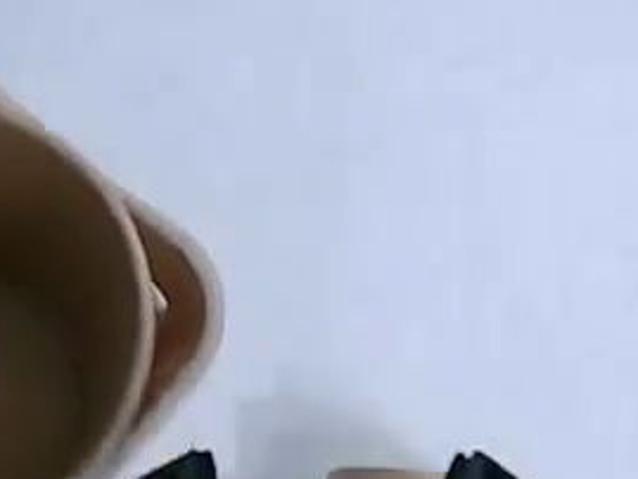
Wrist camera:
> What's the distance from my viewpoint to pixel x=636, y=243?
37.1 centimeters
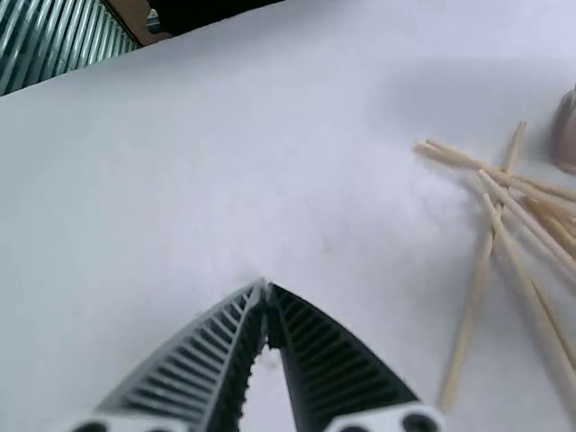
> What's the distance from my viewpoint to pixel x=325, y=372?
9.5 centimeters
